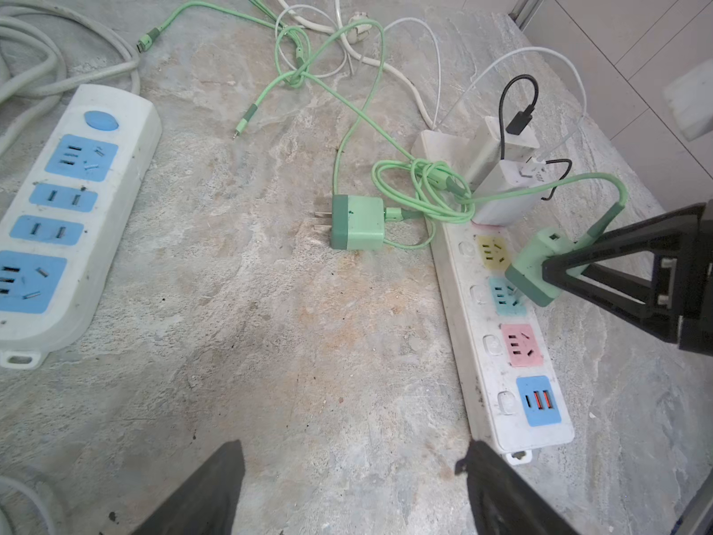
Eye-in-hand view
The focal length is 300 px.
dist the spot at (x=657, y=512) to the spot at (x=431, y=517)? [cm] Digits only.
21.8
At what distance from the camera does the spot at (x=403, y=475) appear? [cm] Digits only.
20.6
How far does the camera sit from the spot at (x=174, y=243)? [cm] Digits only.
22.9
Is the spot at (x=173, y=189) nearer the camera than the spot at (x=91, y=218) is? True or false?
False.
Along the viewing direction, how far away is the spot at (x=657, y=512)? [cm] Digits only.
25.0
